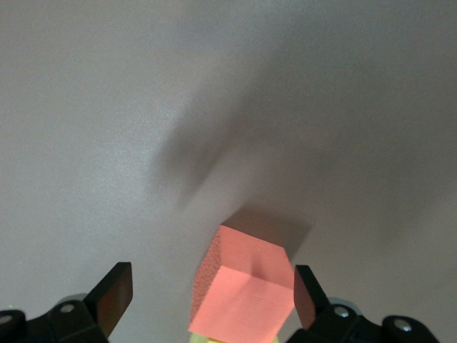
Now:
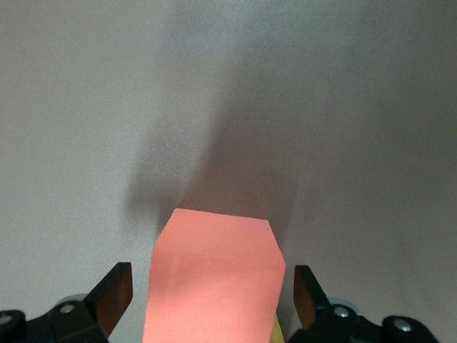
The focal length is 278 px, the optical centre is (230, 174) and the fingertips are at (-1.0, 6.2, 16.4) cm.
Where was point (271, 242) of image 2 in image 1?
[286, 266]
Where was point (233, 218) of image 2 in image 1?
[259, 240]
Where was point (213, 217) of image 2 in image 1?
[247, 238]
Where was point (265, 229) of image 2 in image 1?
[283, 255]
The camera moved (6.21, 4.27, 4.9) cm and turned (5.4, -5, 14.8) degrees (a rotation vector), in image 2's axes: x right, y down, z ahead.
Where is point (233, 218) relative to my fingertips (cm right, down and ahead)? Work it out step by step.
In image 1: (259, 240)
Lens distortion: small
Corrected for the turn = (259, 240) rotated by (-5.4, 5, -14.8) degrees = (305, 256)
Parallax in x = 305 − 233 = 72 px
Pixels from centre = 305 − 230 = 75 px
Depth = (focal length × move right − pixels from centre × move ahead) ÷ parallax = (278 × 6.21 − 75 × 4.9) ÷ 72 = (1726.38 − 367.5) ÷ 72 = 1358.88 ÷ 72 = 18.9 cm
Right of the camera = (x − centre x) × depth ÷ focal length = (233 − 230) × 18.9 ÷ 278 = 0.2 cm
Down from the camera = (y − centre y) × depth ÷ focal length = (218 − 174) × 18.9 ÷ 278 = 3.0 cm
Offset = (right, down, depth) − fingertips = (0.2, 3.0, 18.9) − (-1.0, 6.2, 16.4) = (1.2, -3.2, 2.5) cm
Between the fingers? no
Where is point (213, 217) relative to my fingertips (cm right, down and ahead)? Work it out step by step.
In image 1: (247, 238)
Lens distortion: small
Corrected for the turn = (247, 238) rotated by (-5.4, 5, -14.8) degrees = (292, 257)
Parallax in x = 292 − 213 = 79 px
Pixels from centre = 292 − 230 = 62 px
Depth = (focal length × move right − pixels from centre × move ahead) ÷ parallax = (278 × 6.21 − 62 × 4.9) ÷ 79 = (1726.38 − 303.8) ÷ 79 = 1422.58 ÷ 79 = 18.0 cm
Right of the camera = (x − centre x) × depth ÷ focal length = (213 − 230) × 18.0 ÷ 278 = -1.1 cm
Down from the camera = (y − centre y) × depth ÷ focal length = (217 − 174) × 18.0 ÷ 278 = 2.8 cm
Offset = (right, down, depth) − fingertips = (-1.1, 2.8, 18.0) − (-1.0, 6.2, 16.4) = (-0.1, -3.4, 1.6) cm
Between the fingers? no
